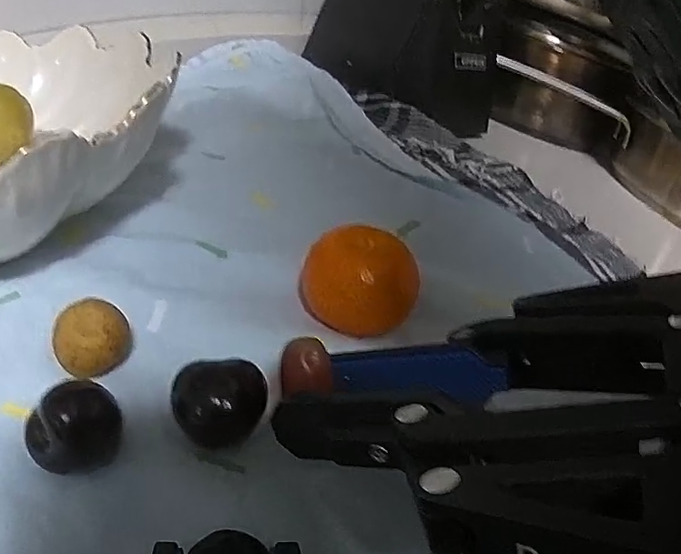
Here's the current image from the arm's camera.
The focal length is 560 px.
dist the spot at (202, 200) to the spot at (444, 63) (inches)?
9.5 in.
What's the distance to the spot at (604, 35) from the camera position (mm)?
465 mm.
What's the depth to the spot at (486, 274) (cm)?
26.0 cm.
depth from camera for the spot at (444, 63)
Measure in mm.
413 mm.
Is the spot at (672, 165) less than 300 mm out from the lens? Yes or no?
No.
